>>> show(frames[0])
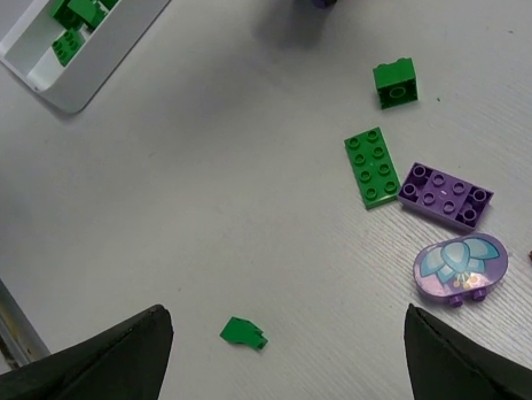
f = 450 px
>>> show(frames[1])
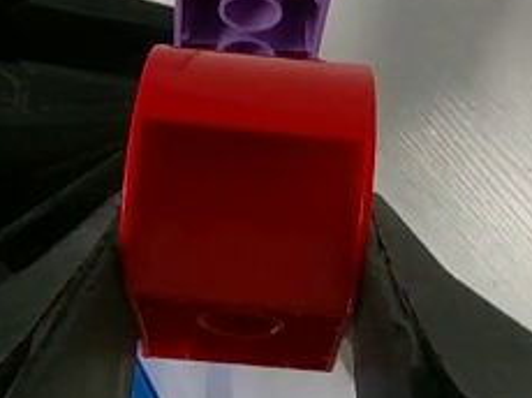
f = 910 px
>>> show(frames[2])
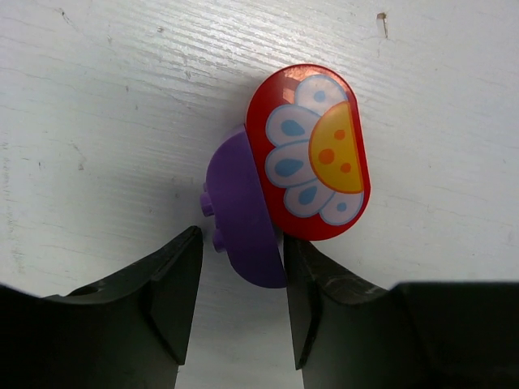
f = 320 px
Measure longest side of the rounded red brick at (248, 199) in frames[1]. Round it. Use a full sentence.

Taking its longest dimension, the rounded red brick at (248, 199) in frames[1] measures about 5 cm.

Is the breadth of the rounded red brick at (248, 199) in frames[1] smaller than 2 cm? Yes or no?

No

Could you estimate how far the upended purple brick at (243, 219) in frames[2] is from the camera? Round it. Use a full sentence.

The distance between the lens and the upended purple brick at (243, 219) in frames[2] is 12 cm.

